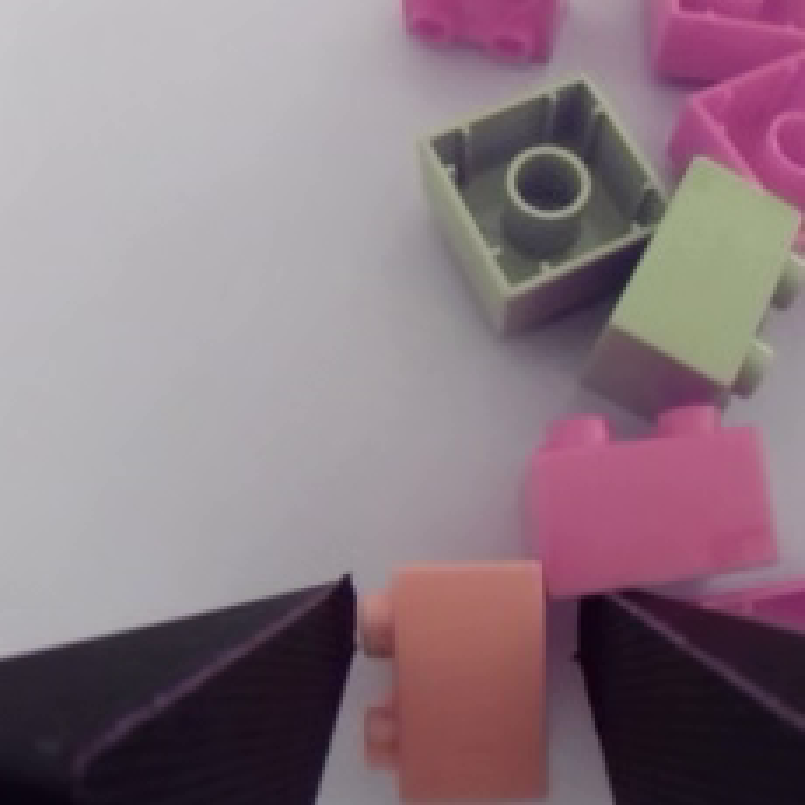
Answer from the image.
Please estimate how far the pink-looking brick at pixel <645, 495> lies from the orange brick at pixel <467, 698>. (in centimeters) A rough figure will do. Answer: 3 cm
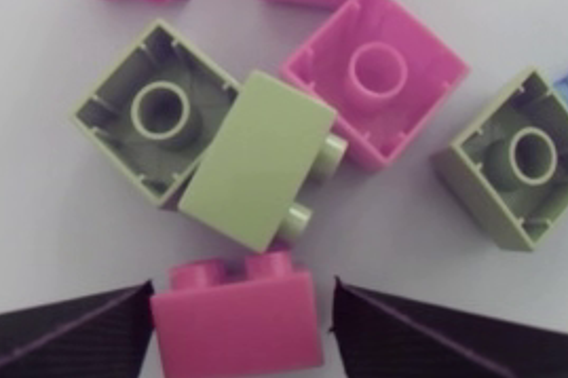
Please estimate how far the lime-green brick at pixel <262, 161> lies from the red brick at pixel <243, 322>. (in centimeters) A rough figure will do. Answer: 3 cm
